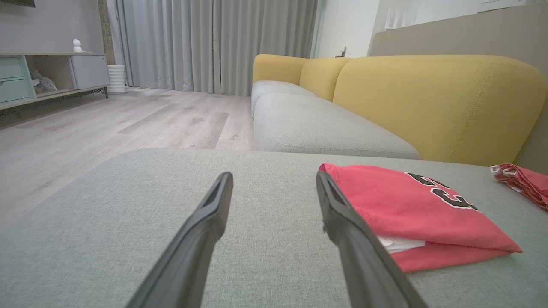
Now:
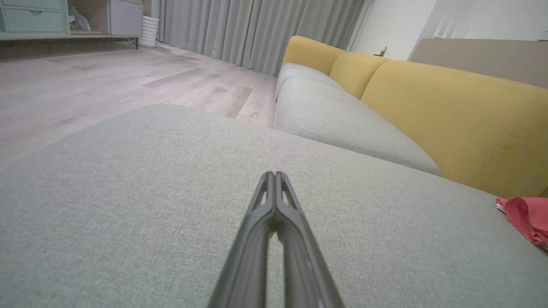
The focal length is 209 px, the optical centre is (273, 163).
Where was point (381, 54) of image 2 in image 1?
[342, 55]
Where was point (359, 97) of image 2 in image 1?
[331, 100]
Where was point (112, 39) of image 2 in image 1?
[80, 94]
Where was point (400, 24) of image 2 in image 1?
[353, 24]
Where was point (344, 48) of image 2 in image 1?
[307, 56]
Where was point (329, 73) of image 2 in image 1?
[299, 83]
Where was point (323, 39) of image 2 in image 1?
[286, 52]
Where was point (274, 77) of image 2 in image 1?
[247, 96]
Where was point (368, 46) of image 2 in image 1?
[329, 50]
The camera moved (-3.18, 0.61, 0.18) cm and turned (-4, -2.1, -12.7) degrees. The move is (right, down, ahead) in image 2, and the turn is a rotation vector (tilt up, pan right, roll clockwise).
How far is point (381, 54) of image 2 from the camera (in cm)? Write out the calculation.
In image 1: (342, 55)
Lens distortion: small
Corrected for the turn = (342, 55) rotated by (4, 2.1, 12.7) degrees = (378, 54)
Parallax in x = 378 - 381 = -3 px, too small to triangulate
Estimated depth ≈ 210.0 cm
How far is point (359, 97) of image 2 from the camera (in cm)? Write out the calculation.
In image 1: (331, 100)
Lens distortion: small
Corrected for the turn = (331, 100) rotated by (4, 2.1, 12.7) degrees = (355, 99)
Parallax in x = 355 - 359 = -4 px, too small to triangulate
Estimated depth ≈ 164.8 cm
